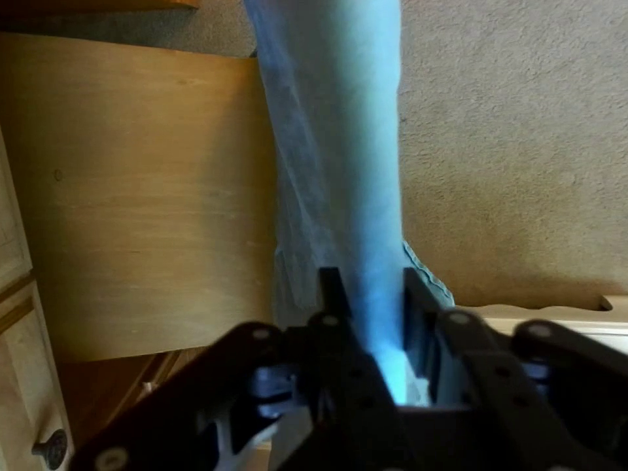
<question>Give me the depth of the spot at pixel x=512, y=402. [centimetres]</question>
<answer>Depth: 9.1 cm.</answer>
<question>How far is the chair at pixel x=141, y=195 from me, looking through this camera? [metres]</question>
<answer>Roughly 0.569 m.</answer>
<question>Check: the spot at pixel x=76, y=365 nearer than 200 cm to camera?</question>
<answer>yes</answer>
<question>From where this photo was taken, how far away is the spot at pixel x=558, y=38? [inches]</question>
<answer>32.6 in.</answer>
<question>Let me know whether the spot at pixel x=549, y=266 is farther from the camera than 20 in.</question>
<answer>yes</answer>
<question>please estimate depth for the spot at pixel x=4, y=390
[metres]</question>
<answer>Approximately 0.349 m.</answer>
